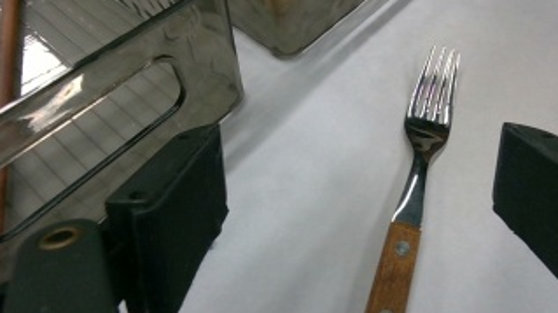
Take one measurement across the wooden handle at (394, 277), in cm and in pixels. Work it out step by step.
True size ≈ 1.3 cm
Edge pixels: (376, 273), (410, 282)
Apparent size = sqrt((410 - 376)^2 + (282 - 273)^2) = 35 px
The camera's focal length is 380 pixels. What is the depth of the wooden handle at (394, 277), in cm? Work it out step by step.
Depth = focal length * true size / apparent size = 380 * 1.3 / 35 = 14.1 cm
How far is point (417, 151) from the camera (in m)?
0.188
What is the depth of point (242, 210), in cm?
16.9
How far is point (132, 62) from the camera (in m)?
0.127
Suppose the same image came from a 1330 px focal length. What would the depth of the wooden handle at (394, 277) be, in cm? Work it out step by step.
Depth = focal length * true size / apparent size = 1330 * 1.3 / 35 = 49.4 cm
